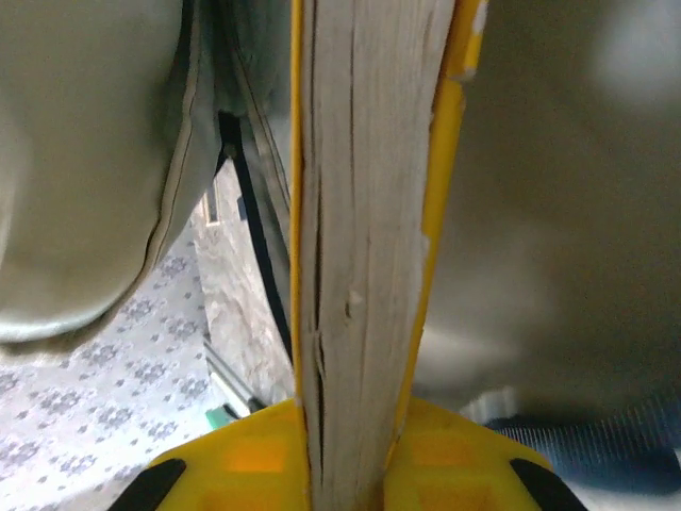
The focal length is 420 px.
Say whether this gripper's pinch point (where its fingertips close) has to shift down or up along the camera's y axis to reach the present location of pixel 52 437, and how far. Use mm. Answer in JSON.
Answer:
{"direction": "down", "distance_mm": 241}

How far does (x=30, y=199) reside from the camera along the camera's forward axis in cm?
13.7

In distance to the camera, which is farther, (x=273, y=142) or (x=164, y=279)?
(x=164, y=279)

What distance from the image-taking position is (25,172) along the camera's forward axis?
13.5 cm

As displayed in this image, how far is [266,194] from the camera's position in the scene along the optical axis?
276 millimetres

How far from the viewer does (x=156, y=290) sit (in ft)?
2.22

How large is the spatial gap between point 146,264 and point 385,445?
0.16 m

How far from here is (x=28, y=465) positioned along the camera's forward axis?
61.8 cm

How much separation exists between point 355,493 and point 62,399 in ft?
2.40

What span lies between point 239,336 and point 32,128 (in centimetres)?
45.7

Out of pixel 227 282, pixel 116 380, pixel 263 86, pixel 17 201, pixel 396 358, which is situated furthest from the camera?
pixel 116 380

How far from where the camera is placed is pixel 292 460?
64 mm

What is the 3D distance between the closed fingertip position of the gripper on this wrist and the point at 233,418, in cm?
66.9

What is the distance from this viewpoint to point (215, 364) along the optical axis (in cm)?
70.9

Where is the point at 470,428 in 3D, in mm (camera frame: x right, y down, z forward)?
(23, 30, 72)

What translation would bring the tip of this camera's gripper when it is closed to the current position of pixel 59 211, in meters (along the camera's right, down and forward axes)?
(-0.103, -0.052, 0.055)

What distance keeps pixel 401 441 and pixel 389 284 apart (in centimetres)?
3.0

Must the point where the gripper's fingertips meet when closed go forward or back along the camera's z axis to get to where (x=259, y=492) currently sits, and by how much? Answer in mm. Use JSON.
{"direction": "back", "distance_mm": 36}

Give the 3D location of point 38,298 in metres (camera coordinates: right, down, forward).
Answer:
(-0.105, 0.015, 0.142)

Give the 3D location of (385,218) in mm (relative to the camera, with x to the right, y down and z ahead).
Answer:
(6, -5, 53)

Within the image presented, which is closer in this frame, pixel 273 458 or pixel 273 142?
pixel 273 458

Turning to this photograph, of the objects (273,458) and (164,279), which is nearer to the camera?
(273,458)

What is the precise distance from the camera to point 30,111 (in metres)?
0.13

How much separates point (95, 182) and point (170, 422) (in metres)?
0.69

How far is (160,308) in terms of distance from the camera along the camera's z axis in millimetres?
685

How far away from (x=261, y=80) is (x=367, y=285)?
0.23 meters

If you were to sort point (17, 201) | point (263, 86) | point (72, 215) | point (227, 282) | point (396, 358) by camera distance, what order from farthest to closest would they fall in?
point (227, 282), point (263, 86), point (72, 215), point (17, 201), point (396, 358)
